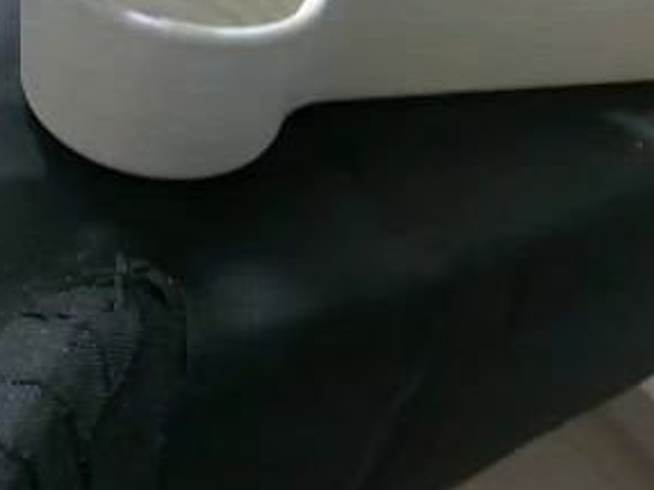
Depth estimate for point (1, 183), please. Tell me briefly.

Measured from the camera, point (1, 183) is 17.6 centimetres away.

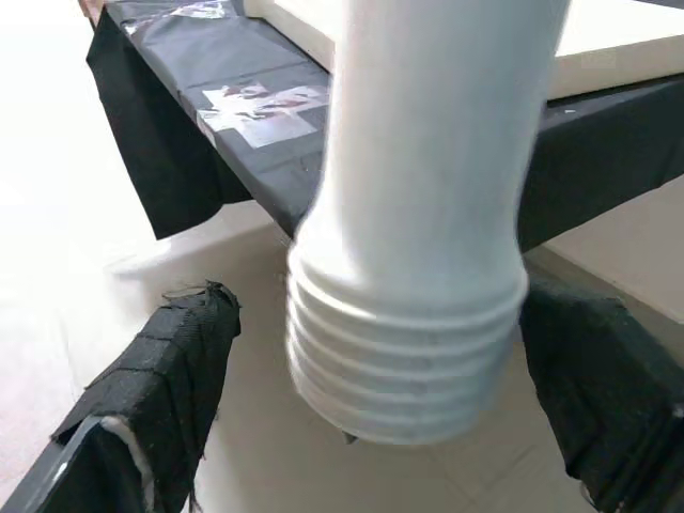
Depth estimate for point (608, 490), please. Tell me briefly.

Measured from the camera, point (608, 490) is 6.7 centimetres away.

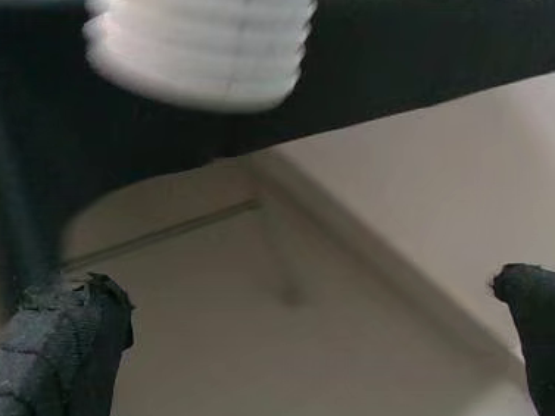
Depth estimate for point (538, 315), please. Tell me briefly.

Measured from the camera, point (538, 315) is 9.3 centimetres away.

